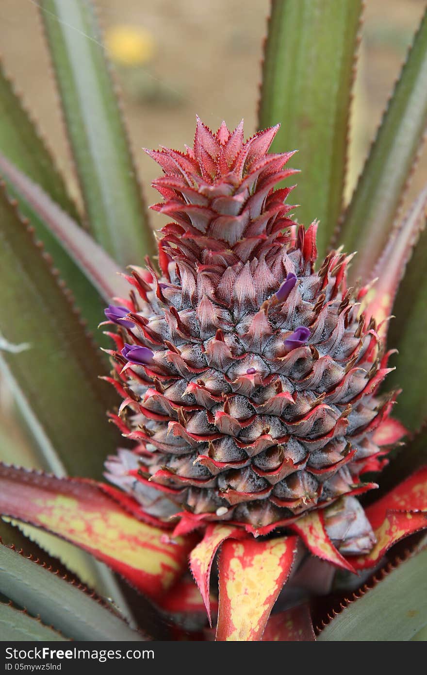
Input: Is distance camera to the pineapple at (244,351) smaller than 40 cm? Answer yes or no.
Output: Yes
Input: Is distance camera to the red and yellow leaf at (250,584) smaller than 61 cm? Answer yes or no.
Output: Yes
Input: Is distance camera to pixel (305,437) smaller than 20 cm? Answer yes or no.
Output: No
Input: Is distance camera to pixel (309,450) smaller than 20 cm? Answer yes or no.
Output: No
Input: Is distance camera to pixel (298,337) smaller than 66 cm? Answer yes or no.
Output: Yes
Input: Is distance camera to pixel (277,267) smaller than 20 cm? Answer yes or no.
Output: No
